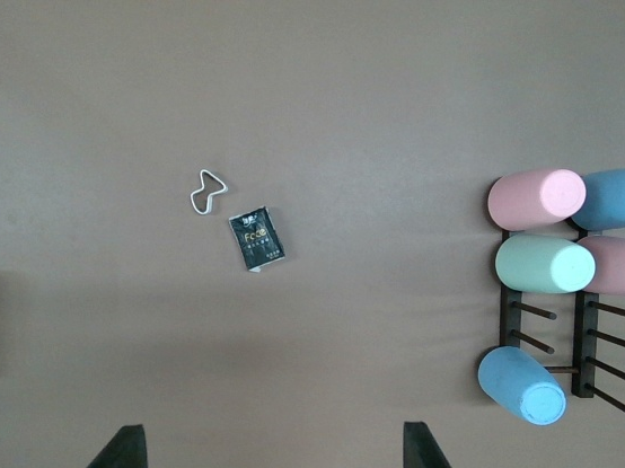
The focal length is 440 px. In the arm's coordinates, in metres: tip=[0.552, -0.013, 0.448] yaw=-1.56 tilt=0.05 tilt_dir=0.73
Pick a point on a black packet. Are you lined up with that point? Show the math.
Black packet: pixel (256, 241)
Where the gripper would land: (303, 289)
Offset right in the picture ≈ -0.061 m
Offset up in the picture ≈ 0.068 m
Picture right, in the arm's axes = (cos(yaw), sin(yaw)) = (cos(-1.56), sin(-1.56)) = (0.011, -1.000)
Picture up, in the arm's axes = (-sin(yaw), cos(yaw)) = (1.000, 0.011)
Move = offset right · picture right + offset up · picture up = -0.061 · (0.011, -1.000) + 0.068 · (1.000, 0.011) = (0.067, 0.062) m
Goal = tip + move = (0.552, -0.013) + (0.067, 0.062) = (0.619, 0.049) m
Distance to move = √(0.067² + 0.062²) = 0.091 m
Lined up (within 0.02 m)? 0.091 ≥ 0.02, so no
